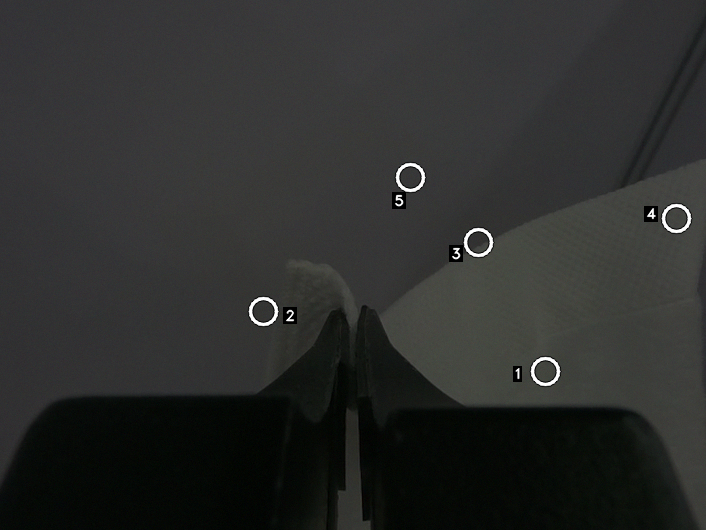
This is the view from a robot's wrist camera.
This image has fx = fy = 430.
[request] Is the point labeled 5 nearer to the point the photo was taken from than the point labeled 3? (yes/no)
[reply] Yes.
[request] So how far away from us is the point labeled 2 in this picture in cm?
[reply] 51 cm.
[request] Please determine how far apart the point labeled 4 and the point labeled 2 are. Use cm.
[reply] 40 cm.
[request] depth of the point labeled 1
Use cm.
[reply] 26 cm.
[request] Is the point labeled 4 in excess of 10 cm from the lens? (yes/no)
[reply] Yes.
